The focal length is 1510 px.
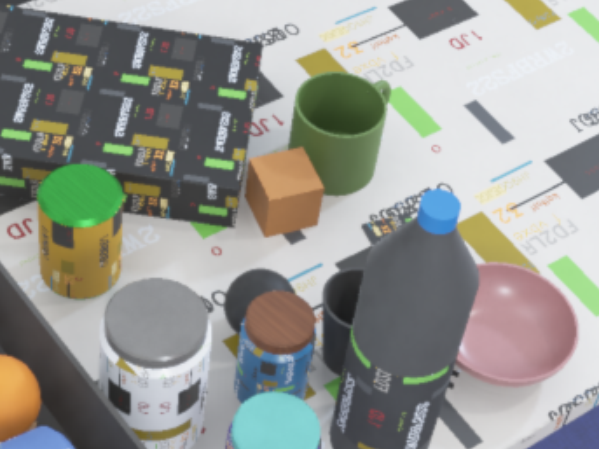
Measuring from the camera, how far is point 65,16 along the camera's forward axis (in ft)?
5.073

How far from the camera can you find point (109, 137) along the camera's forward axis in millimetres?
1443

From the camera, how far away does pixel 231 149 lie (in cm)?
145.0

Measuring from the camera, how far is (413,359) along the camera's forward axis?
1158mm

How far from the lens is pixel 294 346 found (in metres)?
1.248

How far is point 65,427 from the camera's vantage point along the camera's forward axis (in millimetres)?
1284

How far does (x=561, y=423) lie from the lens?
1376mm

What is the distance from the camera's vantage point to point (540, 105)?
63.75 inches
